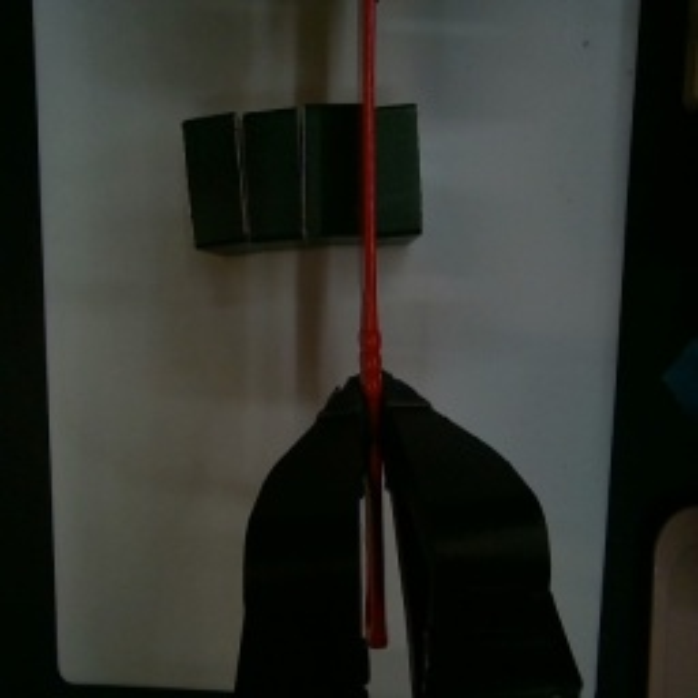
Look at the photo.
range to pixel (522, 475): 20.5 cm
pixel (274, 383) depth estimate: 20.5 cm
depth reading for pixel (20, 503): 21.2 cm
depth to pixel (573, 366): 20.1 cm
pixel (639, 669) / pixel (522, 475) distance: 9.5 cm
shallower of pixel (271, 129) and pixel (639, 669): Pixel (271, 129)
